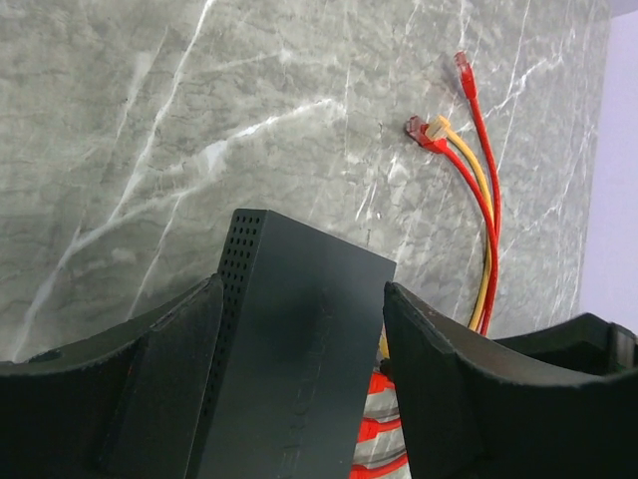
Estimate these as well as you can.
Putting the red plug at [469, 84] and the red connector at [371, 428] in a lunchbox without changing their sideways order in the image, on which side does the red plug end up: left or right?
right
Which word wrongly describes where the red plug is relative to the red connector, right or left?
left
